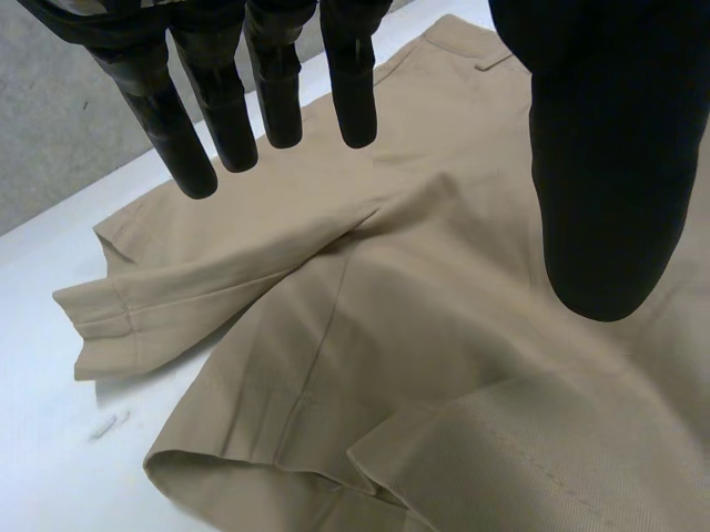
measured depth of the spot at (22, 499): 0.24 meters.
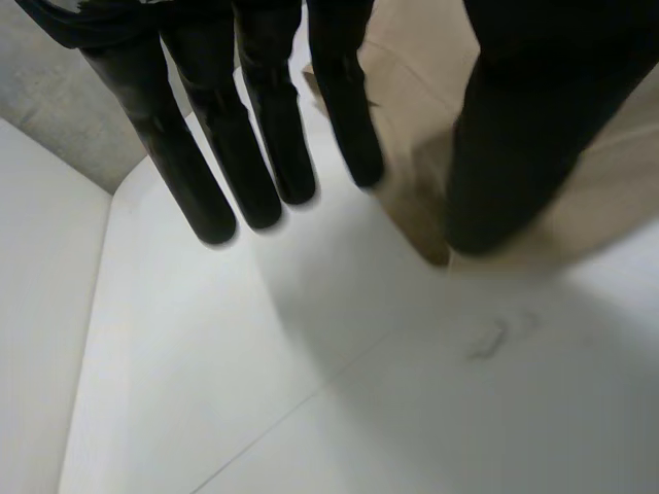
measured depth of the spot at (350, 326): 0.18 meters.
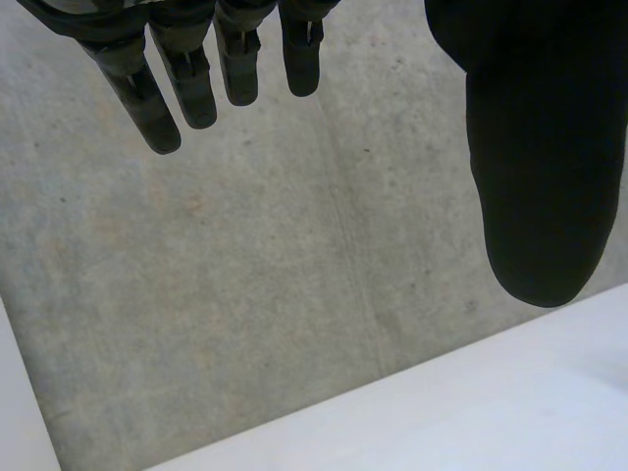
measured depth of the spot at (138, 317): 0.64 meters.
